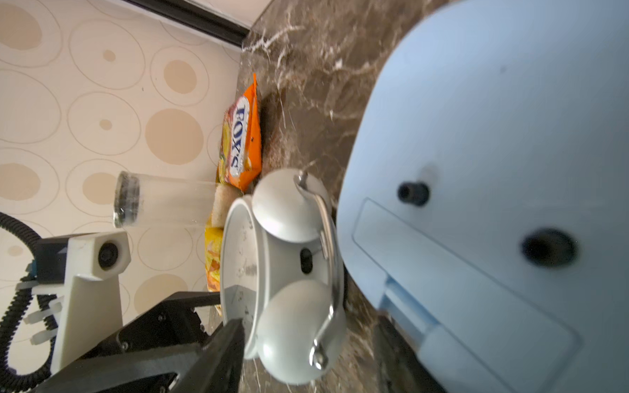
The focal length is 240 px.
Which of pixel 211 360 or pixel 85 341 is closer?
pixel 211 360

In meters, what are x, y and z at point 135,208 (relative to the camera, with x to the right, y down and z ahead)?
(-0.221, 0.013, 0.285)

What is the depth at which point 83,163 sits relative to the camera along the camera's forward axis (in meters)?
0.41

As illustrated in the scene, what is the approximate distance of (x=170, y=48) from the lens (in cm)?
44.3

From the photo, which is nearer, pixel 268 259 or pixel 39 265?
pixel 268 259

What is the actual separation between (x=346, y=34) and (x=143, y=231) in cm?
52.1

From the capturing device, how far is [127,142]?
0.44 m

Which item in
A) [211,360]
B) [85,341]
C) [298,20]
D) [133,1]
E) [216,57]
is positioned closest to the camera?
[211,360]

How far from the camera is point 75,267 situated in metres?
0.16

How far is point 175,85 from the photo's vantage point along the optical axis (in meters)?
0.46

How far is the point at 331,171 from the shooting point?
171mm

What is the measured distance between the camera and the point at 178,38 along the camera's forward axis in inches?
17.55

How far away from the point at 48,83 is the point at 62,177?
14.3 centimetres

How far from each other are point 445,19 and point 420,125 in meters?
0.03

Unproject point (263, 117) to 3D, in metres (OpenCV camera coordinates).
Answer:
(-0.068, -0.097, 0.309)

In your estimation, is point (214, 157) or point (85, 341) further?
point (214, 157)

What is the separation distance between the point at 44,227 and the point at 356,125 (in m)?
0.57

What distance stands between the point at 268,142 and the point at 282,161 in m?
0.05

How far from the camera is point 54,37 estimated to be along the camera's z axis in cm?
36.3

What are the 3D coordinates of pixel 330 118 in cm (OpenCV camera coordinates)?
(1.2, -5.4, 17.7)

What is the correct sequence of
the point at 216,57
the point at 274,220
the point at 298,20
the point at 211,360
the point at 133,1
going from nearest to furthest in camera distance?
the point at 211,360 → the point at 274,220 → the point at 298,20 → the point at 133,1 → the point at 216,57

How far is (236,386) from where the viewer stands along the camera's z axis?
88 millimetres

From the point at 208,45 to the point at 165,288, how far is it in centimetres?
49.7
